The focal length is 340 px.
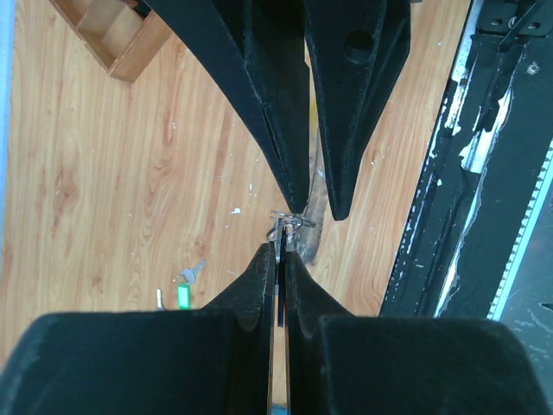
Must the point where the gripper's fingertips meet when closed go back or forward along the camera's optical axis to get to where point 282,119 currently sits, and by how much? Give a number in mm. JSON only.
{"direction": "back", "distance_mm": 29}

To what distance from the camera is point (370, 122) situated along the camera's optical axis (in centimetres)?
11.0

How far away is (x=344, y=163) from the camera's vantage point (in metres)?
0.116

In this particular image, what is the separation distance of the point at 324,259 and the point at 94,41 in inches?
18.25

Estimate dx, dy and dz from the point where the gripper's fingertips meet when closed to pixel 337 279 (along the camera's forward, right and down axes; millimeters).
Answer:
(305, 75, 74)

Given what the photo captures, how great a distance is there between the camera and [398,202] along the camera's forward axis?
418mm

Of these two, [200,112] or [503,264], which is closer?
[503,264]

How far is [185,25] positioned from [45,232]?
2.202 feet

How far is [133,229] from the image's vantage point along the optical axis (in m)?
0.551

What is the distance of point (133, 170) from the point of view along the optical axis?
537 mm

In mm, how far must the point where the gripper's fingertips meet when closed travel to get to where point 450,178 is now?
324

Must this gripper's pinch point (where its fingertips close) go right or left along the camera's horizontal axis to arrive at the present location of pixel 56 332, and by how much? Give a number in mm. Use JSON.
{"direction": "left", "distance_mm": 21}

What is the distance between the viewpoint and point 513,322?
392mm

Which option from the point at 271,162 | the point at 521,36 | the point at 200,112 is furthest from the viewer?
the point at 200,112

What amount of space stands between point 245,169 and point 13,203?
48.7 centimetres

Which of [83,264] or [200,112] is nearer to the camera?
[200,112]

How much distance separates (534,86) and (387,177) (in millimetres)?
178

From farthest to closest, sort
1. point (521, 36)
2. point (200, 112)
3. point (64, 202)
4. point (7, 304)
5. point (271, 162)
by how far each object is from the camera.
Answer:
point (7, 304) → point (64, 202) → point (200, 112) → point (521, 36) → point (271, 162)

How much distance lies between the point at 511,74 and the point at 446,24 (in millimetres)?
91

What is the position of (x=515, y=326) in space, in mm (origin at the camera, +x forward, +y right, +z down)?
(391, 274, 136)

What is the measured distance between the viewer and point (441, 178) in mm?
400

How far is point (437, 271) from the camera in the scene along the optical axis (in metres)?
0.413

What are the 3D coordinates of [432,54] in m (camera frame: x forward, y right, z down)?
(0.387, 0.174, -0.181)

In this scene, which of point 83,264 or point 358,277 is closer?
point 358,277

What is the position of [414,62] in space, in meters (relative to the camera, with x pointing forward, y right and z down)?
(0.394, 0.156, -0.174)

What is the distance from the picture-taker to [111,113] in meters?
0.537

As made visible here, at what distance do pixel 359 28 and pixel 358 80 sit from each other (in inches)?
0.58
